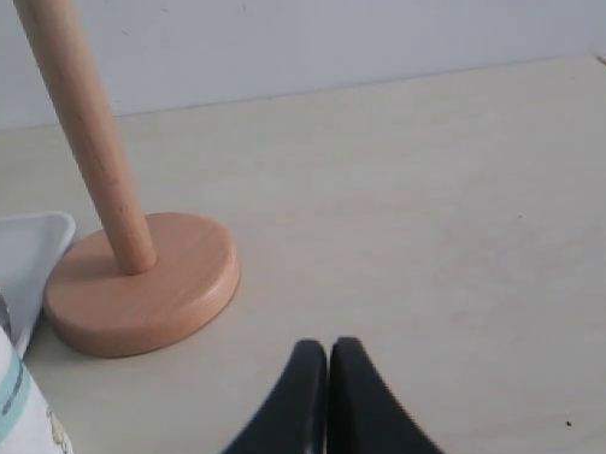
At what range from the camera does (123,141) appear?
62.3 cm

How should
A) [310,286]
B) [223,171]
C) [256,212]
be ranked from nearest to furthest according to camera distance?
[310,286] → [256,212] → [223,171]

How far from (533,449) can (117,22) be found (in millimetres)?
548

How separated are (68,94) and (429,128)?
1.160 feet

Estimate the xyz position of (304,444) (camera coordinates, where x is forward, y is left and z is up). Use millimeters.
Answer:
(79, 0, -29)

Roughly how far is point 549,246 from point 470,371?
13.0cm

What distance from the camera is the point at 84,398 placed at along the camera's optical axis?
1.138 ft

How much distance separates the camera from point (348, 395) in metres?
0.093

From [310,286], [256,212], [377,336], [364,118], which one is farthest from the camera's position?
[364,118]

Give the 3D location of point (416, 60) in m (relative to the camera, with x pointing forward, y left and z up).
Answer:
(0.665, -0.128, 0.188)

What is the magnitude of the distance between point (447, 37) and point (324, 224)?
12.52 inches

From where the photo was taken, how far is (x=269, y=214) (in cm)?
47.9

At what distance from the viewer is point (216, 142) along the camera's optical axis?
0.597 metres

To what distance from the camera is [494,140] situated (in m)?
0.539

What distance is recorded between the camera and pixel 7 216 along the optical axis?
522 millimetres

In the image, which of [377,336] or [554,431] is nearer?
[554,431]

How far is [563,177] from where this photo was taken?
0.474 metres

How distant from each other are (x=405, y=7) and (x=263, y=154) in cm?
23.0

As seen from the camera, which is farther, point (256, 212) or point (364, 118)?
point (364, 118)

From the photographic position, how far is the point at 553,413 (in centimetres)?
29.9

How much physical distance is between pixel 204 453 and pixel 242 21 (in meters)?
0.459

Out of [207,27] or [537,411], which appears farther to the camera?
[207,27]

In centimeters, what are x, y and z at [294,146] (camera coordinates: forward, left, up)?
(57.1, 0.8, 7.8)
